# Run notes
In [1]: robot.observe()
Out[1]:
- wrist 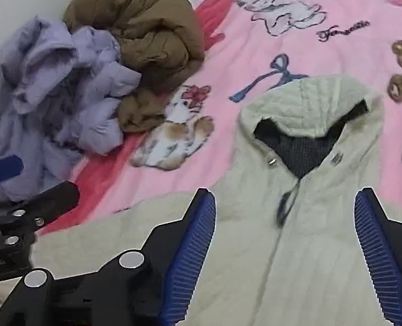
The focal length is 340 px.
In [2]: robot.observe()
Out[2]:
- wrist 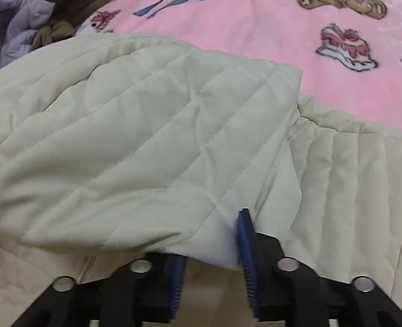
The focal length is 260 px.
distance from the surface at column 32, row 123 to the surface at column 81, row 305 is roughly 8.9 centimeters
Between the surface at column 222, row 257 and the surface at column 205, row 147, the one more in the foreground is the surface at column 222, row 257.
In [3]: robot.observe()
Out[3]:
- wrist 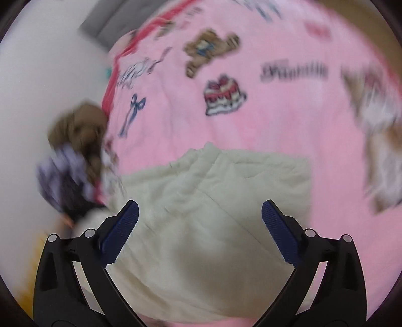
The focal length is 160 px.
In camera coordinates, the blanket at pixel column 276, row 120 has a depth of 23.2 centimeters.
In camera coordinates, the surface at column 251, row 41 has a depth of 28.9 centimeters.
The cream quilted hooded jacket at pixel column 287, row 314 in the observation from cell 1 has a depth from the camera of 39.3 centimeters.
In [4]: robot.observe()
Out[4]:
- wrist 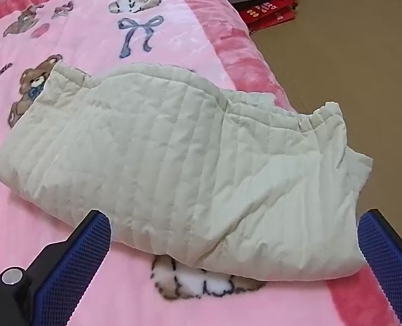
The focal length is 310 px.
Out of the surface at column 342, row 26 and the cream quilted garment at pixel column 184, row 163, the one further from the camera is the surface at column 342, row 26.
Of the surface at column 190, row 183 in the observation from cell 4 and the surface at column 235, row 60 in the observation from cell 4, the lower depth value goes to the surface at column 190, row 183 in the observation from cell 4.
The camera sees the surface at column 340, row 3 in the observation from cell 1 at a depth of 85.2 centimeters.
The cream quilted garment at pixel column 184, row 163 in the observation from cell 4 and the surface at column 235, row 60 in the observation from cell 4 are 35.3 centimeters apart.
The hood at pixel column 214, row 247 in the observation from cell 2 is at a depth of 10.5 centimeters.
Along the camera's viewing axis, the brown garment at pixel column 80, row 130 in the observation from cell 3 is 52.2 centimeters out.
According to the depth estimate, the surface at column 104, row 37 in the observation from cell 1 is 79.5 centimeters from the camera.
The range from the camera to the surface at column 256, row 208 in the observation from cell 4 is 35.1 centimeters.
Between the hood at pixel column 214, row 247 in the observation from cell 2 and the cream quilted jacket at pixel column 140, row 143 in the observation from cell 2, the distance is 6.1 centimeters.
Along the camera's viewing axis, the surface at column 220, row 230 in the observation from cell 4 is 33.5 centimeters out.
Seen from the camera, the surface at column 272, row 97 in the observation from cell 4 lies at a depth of 46.3 centimeters.
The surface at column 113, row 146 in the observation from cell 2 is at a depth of 11.6 centimeters.
